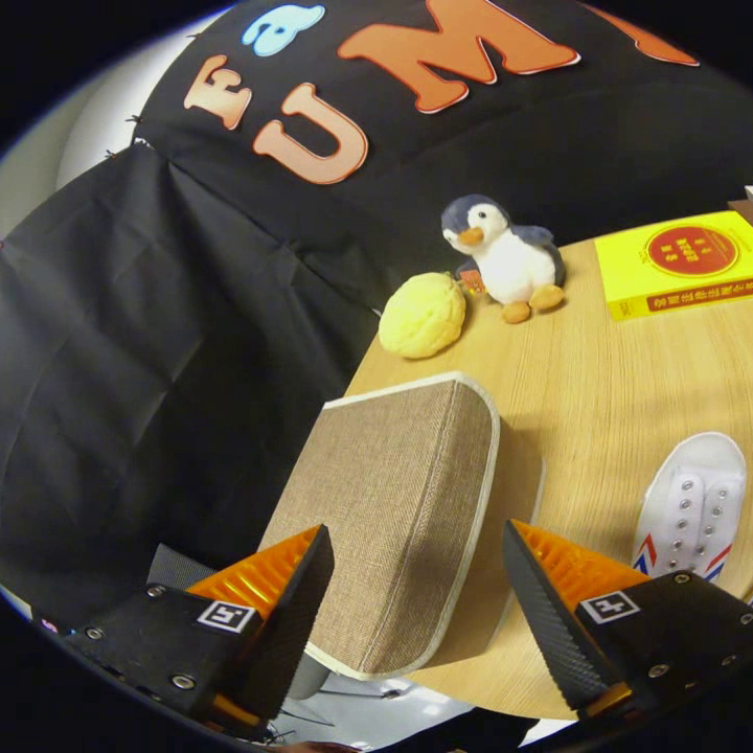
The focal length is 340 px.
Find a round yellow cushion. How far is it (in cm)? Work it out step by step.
Location: (421, 314)
Opposite edges: (387, 302), (462, 328)
Span in pixels = √((462 - 387)² + (328 - 302)²) = 79 px
True span ≈ 13.7 cm
Distance from the camera = focal length · true span / span in pixels = 340 · 13.7 / 79 = 59.0 cm
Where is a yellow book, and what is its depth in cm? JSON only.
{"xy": [688, 264], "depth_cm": 29.6}
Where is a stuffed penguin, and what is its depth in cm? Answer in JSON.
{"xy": [510, 256], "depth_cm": 45.1}
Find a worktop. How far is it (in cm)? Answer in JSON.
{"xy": [620, 377], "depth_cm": 33.5}
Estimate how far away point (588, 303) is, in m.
0.428
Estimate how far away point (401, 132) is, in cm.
52.5
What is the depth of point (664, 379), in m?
0.294
